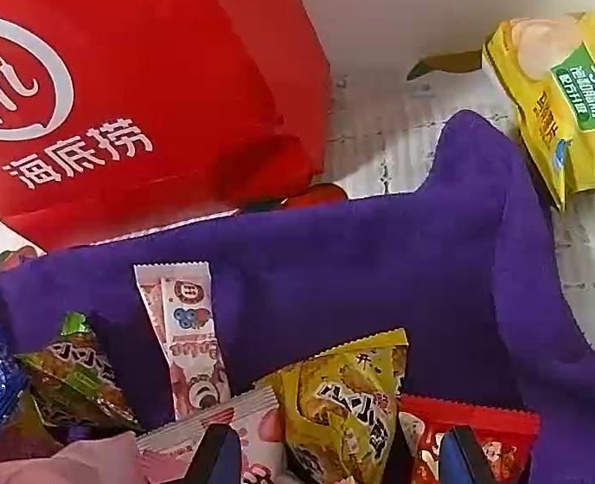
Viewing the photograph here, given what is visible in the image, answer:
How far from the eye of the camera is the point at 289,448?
0.20 meters

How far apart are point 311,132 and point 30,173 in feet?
0.53

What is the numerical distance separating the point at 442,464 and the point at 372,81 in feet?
0.93

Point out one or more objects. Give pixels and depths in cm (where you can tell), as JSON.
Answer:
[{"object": "purple towel", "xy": [356, 251], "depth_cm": 24.9}, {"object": "red Haidilao paper bag", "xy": [54, 43], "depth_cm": 19.2}, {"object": "yellow packet", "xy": [352, 416]}]

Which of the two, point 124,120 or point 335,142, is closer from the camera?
point 124,120

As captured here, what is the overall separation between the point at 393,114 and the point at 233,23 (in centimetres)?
15.0

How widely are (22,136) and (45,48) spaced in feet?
0.22

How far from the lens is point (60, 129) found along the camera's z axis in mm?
241

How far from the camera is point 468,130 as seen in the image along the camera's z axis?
23.9 centimetres

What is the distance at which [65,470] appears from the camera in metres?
0.17

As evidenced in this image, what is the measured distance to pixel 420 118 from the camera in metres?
0.32

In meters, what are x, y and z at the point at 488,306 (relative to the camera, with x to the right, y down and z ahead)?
(0.083, 0.027, 0.221)

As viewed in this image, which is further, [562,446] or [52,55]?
[52,55]

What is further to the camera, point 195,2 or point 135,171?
point 135,171

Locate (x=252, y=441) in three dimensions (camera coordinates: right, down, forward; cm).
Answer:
(-1.9, 7.9, 20.2)

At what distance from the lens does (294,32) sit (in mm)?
283

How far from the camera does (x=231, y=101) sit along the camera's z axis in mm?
234

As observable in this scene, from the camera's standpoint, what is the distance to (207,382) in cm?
22.8
